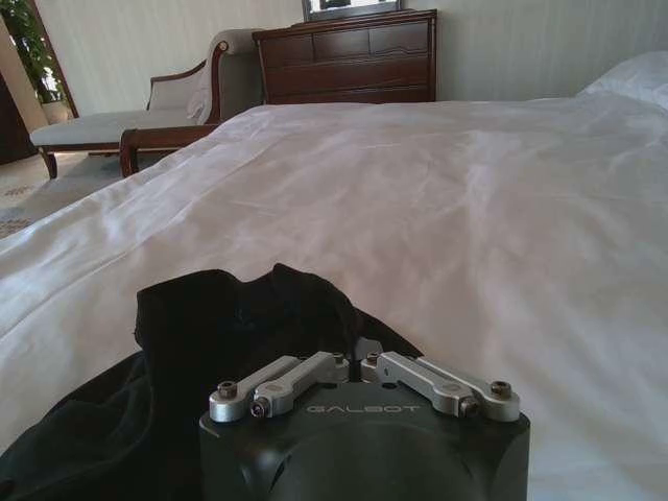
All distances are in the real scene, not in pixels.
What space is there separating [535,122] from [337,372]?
2.794ft

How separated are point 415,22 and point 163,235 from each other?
237.0 cm

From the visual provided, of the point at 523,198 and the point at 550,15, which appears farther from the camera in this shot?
the point at 550,15

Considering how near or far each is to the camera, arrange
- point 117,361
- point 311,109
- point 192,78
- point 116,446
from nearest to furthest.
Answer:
point 116,446, point 117,361, point 311,109, point 192,78

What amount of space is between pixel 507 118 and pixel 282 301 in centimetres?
84.9

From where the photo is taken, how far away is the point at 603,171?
52.7 cm

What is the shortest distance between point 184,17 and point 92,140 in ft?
3.860

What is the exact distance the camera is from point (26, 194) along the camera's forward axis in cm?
298.8

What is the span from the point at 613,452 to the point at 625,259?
0.205 meters

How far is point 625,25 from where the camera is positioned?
8.172 ft

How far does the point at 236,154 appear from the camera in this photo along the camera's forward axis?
0.807 metres

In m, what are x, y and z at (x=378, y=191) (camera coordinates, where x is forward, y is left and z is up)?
(0.583, -0.071, 0.088)

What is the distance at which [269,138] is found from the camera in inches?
35.18

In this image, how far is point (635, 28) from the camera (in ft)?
8.161

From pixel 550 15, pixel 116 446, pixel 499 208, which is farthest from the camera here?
pixel 550 15

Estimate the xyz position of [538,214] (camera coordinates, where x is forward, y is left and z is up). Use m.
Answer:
(0.445, -0.229, 0.042)

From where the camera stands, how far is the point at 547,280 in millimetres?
350

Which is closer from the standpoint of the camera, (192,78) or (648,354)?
(648,354)

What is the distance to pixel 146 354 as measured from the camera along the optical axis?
225 millimetres

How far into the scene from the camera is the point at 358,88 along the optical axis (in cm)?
259.0

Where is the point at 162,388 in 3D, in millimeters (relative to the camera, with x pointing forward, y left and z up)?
(216, 88, -72)

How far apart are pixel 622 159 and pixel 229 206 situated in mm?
551
